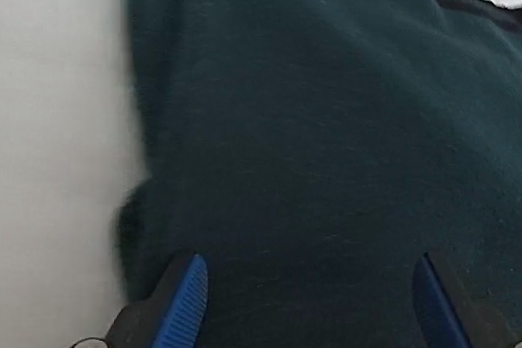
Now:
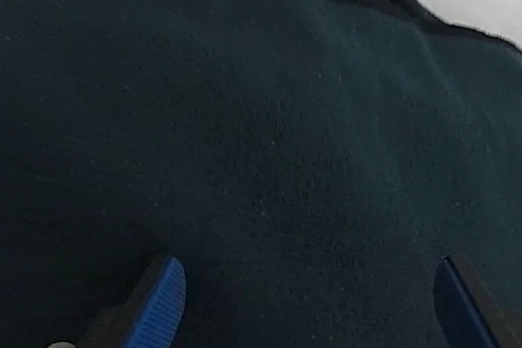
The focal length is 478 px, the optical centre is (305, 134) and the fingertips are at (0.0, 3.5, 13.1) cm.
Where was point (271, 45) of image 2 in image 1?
[485, 58]
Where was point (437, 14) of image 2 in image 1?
out of view
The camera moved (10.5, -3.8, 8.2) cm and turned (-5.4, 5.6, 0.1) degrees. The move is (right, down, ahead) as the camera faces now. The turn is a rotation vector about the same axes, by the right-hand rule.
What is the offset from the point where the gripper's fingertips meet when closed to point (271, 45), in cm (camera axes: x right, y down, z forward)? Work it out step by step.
Same point in image 1: (485, 58)
Lens distortion: too large to triangulate
Depth ≈ 21.7 cm
Right of the camera = (x − centre x) × depth ÷ focal length = (271 − 305) × 21.7 ÷ 478 = -1.5 cm
Down from the camera = (y − centre y) × depth ÷ focal length = (45 − 134) × 21.7 ÷ 478 = -4.0 cm
From the fingertips = (right, down, depth) − fingertips = (-1.5, -4.0, 21.7) − (0.0, 3.5, 13.1) = (-1.5, -7.5, 8.6) cm
Would the fingertips close on that exact spot? no
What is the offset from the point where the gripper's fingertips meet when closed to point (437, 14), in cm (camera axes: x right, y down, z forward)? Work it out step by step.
Same point in image 1: out of view, so can't triangulate
Depth ≈ 34.2 cm
Right of the camera ≈ 10.0 cm
Down from the camera ≈ -9.0 cm
From the fingertips = (right, down, depth) − fingertips = (10.0, -9.0, 34.2) − (0.0, 3.5, 13.1) = (10.0, -12.5, 21.1) cm
Would the fingertips close on that exact spot? no
